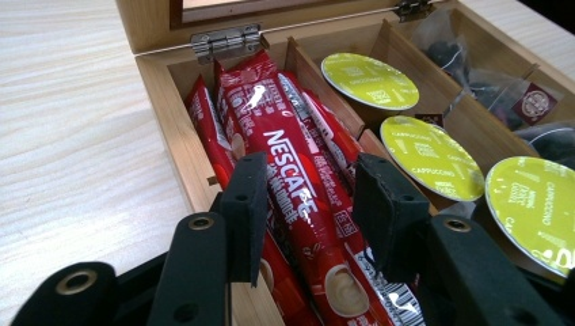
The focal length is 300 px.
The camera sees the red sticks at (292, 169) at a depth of 10.7 centimetres.
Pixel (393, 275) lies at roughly 7.2 centimetres from the camera.
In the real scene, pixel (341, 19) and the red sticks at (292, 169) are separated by 11.8 centimetres, point to point.
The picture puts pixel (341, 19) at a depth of 17.8 centimetres.
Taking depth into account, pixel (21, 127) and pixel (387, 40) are 24.8 centimetres apart.
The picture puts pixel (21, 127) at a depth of 19.5 centimetres.
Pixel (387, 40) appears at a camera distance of 18.7 centimetres.
